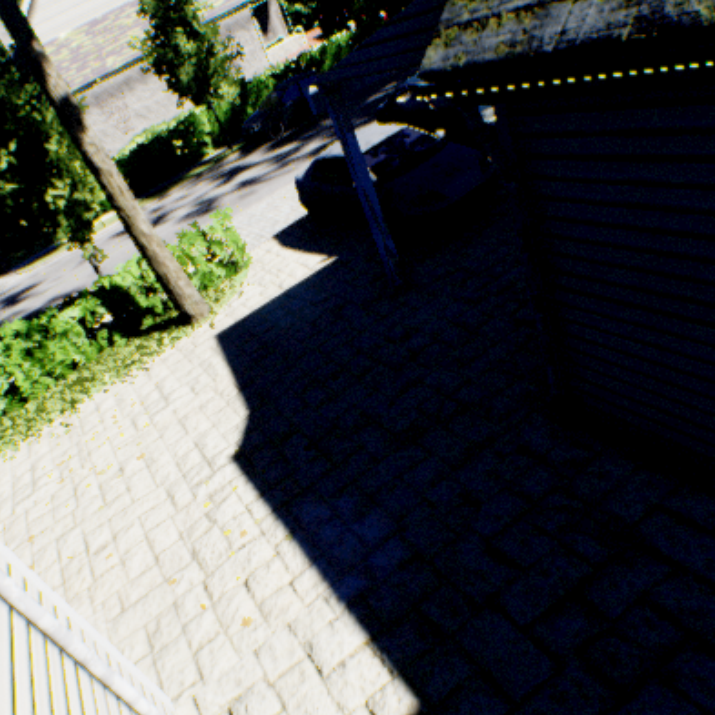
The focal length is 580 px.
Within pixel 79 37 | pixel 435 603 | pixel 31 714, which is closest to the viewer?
pixel 31 714

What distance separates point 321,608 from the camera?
5184 millimetres

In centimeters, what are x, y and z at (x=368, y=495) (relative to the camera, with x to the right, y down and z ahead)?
(10, 150, 618)

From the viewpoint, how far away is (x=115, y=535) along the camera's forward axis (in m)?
7.11

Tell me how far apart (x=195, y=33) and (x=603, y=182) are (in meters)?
23.8

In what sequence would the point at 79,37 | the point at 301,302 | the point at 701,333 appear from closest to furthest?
the point at 701,333
the point at 301,302
the point at 79,37

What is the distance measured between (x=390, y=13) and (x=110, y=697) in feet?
138

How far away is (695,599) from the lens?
167 inches

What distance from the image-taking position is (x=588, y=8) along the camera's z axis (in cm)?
368

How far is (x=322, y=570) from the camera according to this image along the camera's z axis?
5542 mm

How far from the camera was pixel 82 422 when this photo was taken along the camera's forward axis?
33.2 feet

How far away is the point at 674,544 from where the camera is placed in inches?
183

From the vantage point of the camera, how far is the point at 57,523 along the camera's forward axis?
25.6 ft

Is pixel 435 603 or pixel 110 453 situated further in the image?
pixel 110 453

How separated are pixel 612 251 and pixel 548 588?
8.69ft

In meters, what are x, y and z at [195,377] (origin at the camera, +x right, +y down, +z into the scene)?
(-2.85, 0.38, 9.96)

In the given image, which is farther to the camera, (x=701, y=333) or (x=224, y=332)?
(x=224, y=332)

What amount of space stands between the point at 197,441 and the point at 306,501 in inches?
101

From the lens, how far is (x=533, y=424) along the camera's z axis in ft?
20.4

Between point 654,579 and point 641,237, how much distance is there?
2.51m

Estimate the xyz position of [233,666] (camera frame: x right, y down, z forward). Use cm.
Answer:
(-112, 280, 497)

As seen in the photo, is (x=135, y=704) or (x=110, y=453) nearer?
(x=135, y=704)

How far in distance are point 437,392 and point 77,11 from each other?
36.8 meters
